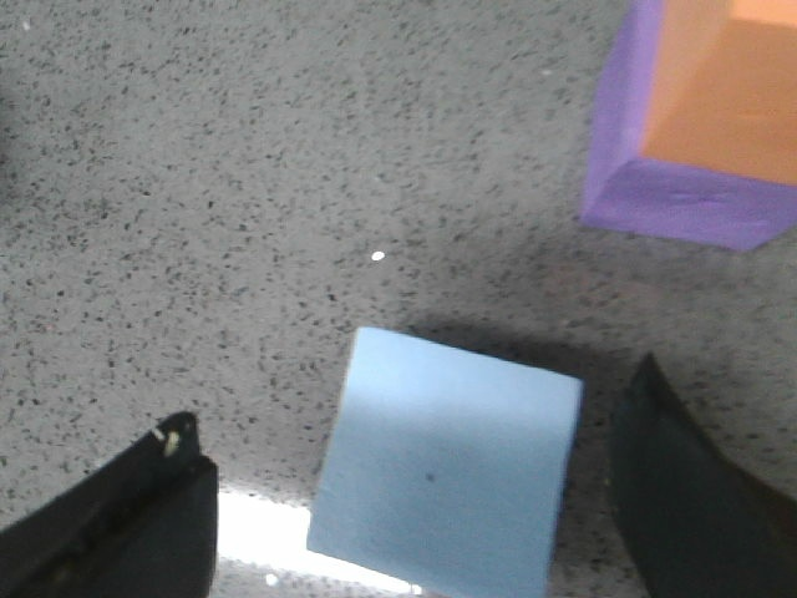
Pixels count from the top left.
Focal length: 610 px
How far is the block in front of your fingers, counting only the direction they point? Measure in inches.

Approx. 1.2 inches.

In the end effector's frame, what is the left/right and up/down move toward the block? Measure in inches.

Right 0.4 inches, down 1.0 inches.

